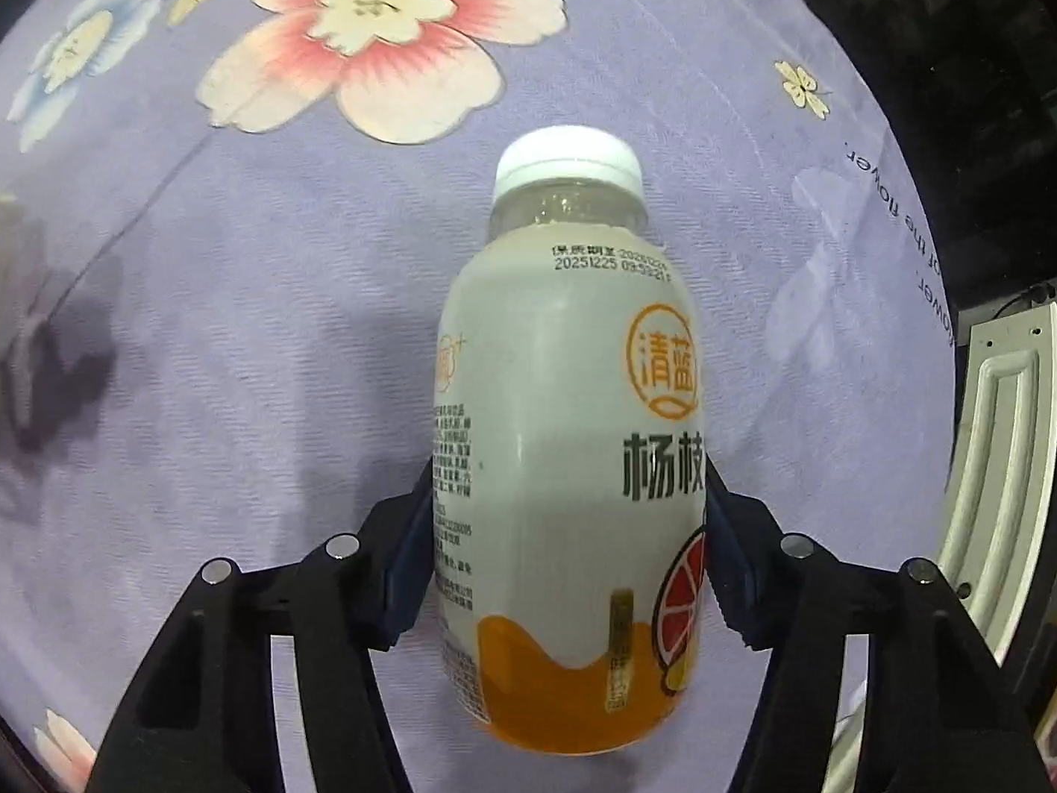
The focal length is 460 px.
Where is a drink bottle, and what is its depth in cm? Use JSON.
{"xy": [568, 441], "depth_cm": 7.6}
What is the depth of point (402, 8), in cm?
15.8
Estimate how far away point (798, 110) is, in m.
0.207
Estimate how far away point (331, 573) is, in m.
0.065
